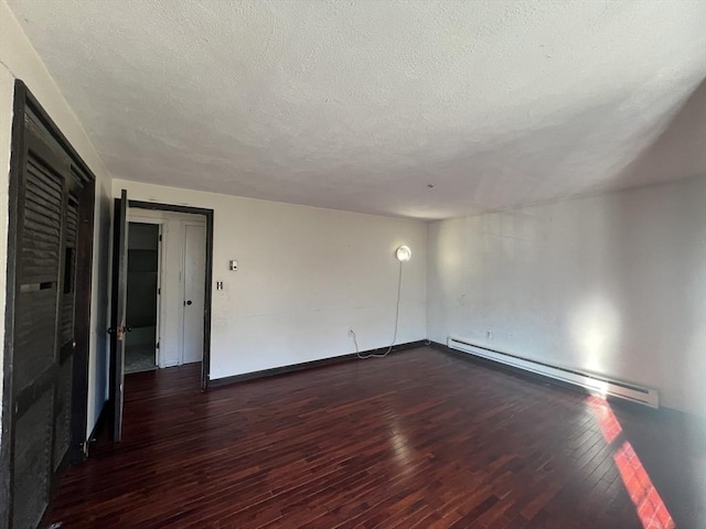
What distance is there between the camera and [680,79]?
4.82 ft

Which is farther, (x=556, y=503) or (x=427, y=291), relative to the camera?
(x=427, y=291)

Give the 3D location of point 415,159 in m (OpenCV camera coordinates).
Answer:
(0.52, -0.89, 2.54)

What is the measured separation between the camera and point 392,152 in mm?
2404

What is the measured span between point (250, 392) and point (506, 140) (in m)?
3.66

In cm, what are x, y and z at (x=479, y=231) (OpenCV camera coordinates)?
(209, -54, 499)

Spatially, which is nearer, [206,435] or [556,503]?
[556,503]

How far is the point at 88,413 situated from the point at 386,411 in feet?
8.51

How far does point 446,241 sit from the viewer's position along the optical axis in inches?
219

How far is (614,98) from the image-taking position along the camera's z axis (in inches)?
63.6

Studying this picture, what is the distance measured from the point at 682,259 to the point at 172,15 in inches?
177

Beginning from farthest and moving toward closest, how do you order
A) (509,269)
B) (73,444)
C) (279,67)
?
(509,269) > (73,444) > (279,67)

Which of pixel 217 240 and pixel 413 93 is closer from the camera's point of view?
pixel 413 93

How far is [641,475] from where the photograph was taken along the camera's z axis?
2229 mm

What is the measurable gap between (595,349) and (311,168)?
155 inches

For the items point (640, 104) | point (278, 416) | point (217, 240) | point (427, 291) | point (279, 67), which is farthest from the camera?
point (427, 291)

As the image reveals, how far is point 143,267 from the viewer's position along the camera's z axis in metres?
5.62

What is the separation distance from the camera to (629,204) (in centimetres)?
340

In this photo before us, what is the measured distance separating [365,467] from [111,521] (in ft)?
5.19

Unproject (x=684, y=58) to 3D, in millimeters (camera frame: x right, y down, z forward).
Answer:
(1459, -906, 1327)

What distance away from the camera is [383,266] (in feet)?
17.5

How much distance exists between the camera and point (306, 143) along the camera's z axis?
225 centimetres

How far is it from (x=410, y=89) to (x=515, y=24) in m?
0.52
